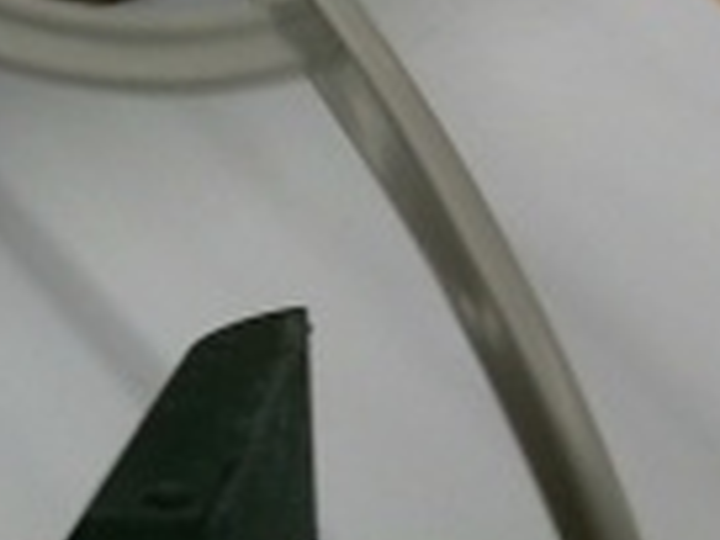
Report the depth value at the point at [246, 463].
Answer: 3 inches
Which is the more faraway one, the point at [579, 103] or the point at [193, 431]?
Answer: the point at [579, 103]
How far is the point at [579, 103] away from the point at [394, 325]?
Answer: 5 inches
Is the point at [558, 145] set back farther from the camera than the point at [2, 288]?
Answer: yes
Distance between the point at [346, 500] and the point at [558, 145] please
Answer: 6 inches
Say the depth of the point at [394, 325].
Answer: 14 inches
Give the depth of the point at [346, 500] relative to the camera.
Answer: 12 inches
